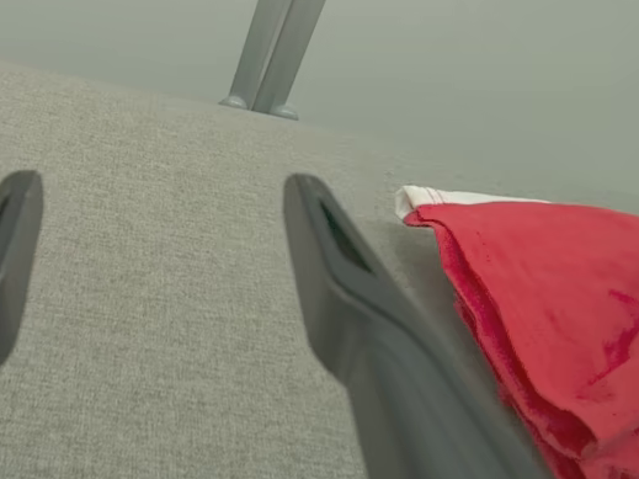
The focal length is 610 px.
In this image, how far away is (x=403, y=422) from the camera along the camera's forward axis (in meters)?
0.07

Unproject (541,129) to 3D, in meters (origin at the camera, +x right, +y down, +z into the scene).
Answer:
(0.287, -0.151, 0.902)

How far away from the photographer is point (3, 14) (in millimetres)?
619

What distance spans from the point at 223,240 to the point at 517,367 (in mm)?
130

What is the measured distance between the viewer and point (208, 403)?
0.738 feet

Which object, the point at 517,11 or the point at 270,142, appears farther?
the point at 517,11

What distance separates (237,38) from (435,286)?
49.0cm

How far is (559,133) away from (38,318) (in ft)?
2.73

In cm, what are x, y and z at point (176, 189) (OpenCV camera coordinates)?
(-7.4, -2.6, 31.6)

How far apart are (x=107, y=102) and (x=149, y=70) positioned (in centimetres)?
36.1

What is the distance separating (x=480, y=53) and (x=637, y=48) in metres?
0.20

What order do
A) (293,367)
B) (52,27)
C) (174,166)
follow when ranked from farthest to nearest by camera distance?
(52,27)
(174,166)
(293,367)

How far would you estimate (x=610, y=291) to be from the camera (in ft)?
0.99

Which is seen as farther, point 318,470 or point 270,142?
point 270,142

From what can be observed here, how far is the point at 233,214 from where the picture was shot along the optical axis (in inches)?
12.45

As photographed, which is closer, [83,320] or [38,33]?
[83,320]

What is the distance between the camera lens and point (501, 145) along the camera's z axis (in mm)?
907

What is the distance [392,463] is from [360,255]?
0.03 meters

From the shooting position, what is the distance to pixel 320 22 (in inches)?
28.70

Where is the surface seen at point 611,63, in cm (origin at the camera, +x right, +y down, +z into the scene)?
(35.9, -22.6, 85.9)

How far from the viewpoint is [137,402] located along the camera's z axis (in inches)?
8.34

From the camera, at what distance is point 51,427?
0.628ft

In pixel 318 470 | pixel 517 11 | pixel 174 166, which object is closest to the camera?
pixel 318 470
